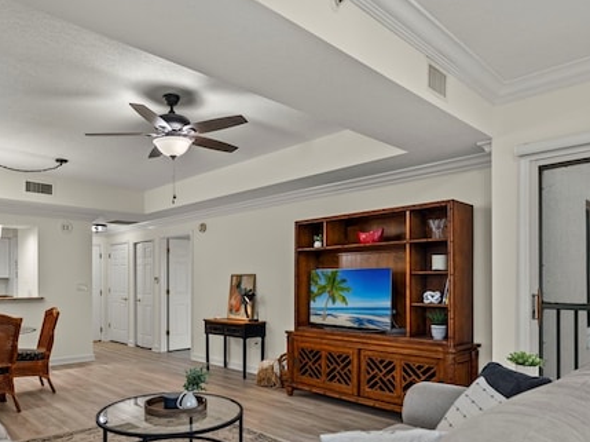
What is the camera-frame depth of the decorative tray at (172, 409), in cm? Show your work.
Opposite edges: (143, 405), (207, 407)
True size across the line of sight: about 39.1 cm
Apparent size = sqrt((207 - 143)^2 + (407 - 405)^2) = 64 px
Focal length: about 480 px
Distance from the camera = focal length * true size / apparent size = 480 * 39.1 / 64 = 293.2 cm
